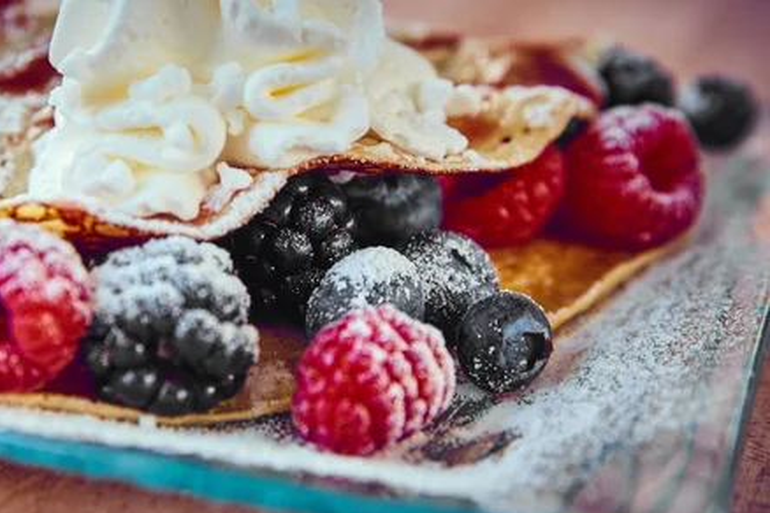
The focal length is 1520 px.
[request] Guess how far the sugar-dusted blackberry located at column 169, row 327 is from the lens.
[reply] Approx. 17 centimeters.
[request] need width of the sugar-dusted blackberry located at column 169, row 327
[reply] Approx. 2 centimeters.
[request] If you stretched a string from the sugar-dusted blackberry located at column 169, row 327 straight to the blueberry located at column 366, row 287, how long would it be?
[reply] Approx. 3 centimeters.
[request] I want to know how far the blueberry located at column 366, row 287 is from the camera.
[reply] Approx. 18 centimeters.
